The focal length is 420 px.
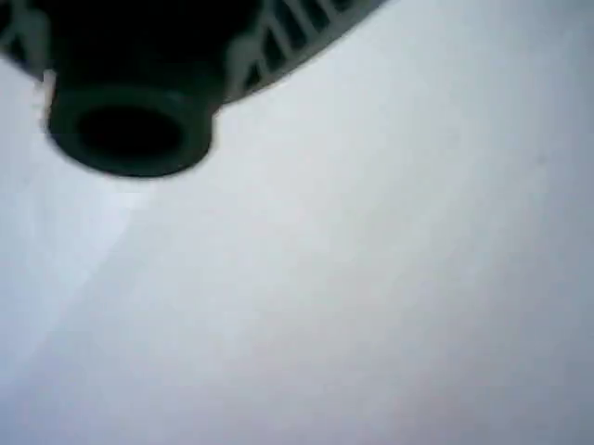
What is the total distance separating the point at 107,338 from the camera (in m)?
0.256

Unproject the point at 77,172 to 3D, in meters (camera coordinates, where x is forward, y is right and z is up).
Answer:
(0.250, -0.136, 0.030)

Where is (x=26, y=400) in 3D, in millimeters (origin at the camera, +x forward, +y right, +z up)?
(248, -167, -106)

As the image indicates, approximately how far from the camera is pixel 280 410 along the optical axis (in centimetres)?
27.8

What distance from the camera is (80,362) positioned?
253 mm

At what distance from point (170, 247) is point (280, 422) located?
0.446 ft

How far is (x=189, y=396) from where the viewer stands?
0.267m

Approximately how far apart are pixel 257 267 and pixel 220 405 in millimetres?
92

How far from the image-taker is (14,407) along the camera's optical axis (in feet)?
0.809

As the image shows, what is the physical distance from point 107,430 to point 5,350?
0.077 metres

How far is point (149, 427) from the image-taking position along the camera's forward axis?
10.34 inches

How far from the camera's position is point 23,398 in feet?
0.812

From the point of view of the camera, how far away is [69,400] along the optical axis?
253mm

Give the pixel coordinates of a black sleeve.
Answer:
(130,140)

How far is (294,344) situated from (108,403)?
0.119 metres
